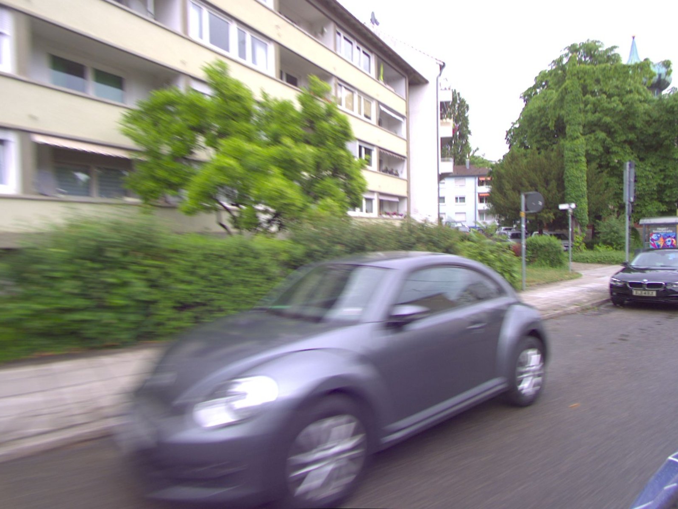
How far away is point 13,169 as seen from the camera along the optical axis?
10.2m

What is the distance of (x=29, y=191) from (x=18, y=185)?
26cm

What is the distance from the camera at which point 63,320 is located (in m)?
5.49

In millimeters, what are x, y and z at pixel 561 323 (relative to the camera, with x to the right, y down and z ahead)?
(4414, 1307, 8292)

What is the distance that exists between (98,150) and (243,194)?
16.0 feet

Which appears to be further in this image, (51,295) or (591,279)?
(591,279)

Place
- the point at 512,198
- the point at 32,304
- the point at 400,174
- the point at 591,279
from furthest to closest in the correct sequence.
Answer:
1. the point at 400,174
2. the point at 512,198
3. the point at 591,279
4. the point at 32,304

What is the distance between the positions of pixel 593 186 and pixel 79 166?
90.3 ft

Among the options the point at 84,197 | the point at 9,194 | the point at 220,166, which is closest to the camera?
the point at 220,166

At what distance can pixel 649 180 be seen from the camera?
93.0ft

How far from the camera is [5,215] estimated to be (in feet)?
32.9

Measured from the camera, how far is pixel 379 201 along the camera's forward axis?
26358 millimetres

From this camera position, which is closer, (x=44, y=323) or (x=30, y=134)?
(x=44, y=323)

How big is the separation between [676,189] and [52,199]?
115ft

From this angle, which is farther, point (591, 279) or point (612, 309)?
point (591, 279)

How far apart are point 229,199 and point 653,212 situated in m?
30.5

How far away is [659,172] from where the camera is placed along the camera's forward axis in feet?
91.9

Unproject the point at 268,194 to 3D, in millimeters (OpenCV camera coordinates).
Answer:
(-1418, -1154, 8478)

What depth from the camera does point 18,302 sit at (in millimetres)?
5260

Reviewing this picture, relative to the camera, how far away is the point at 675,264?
10602 mm

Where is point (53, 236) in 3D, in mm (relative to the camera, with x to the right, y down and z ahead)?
(-3865, -238, 5749)

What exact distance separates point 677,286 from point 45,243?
12455 millimetres

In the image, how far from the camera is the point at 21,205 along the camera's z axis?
10.3 meters
